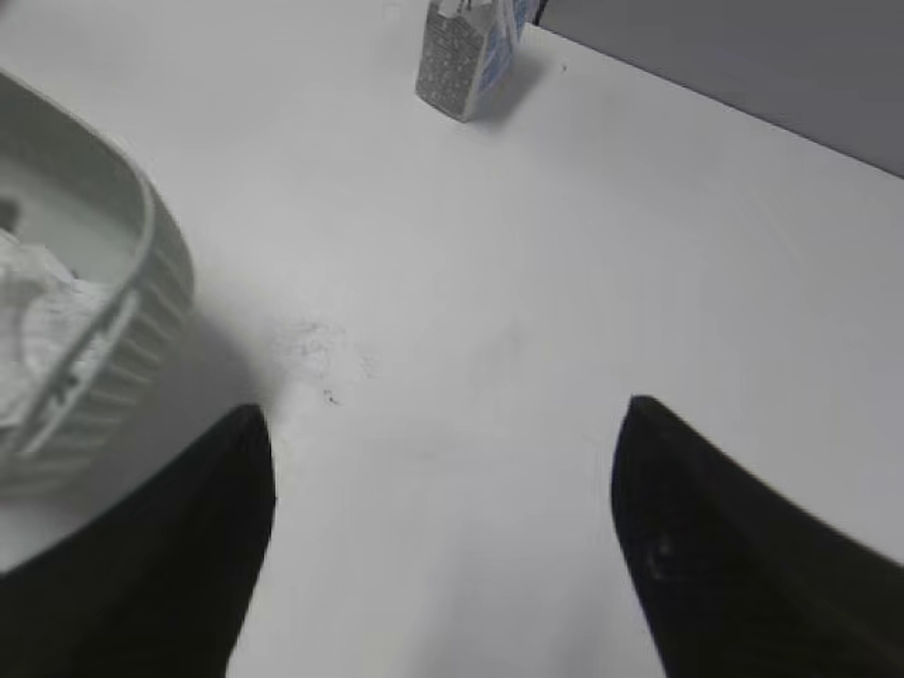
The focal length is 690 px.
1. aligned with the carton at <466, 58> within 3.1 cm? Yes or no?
No
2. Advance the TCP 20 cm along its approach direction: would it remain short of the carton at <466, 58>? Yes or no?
Yes
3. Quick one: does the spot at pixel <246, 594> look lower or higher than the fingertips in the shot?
Lower
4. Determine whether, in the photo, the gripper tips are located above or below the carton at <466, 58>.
Below
